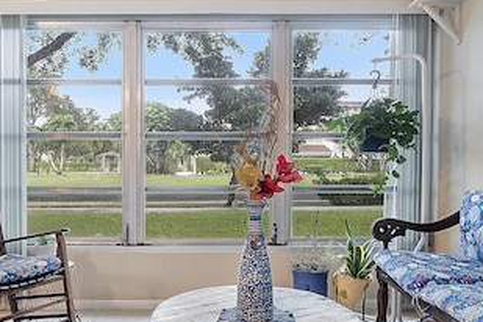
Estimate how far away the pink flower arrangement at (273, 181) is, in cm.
192.4
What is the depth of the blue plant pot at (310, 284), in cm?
338.1
